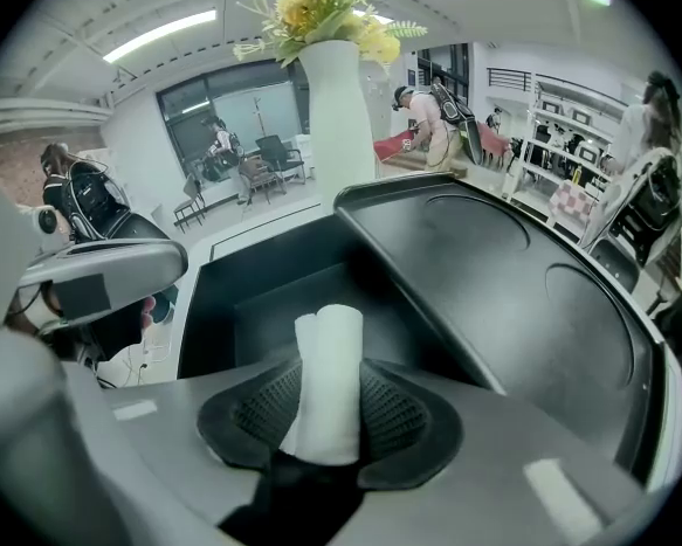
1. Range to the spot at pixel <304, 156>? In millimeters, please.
Approx. 2958 mm
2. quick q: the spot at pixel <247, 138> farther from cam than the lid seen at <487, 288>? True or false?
True
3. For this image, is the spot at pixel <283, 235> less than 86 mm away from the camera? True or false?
False
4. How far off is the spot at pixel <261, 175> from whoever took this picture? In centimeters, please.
Approx. 257.9 cm
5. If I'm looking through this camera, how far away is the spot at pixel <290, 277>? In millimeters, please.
Approx. 161 mm
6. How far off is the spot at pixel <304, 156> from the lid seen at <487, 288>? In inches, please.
Approx. 146.7 in
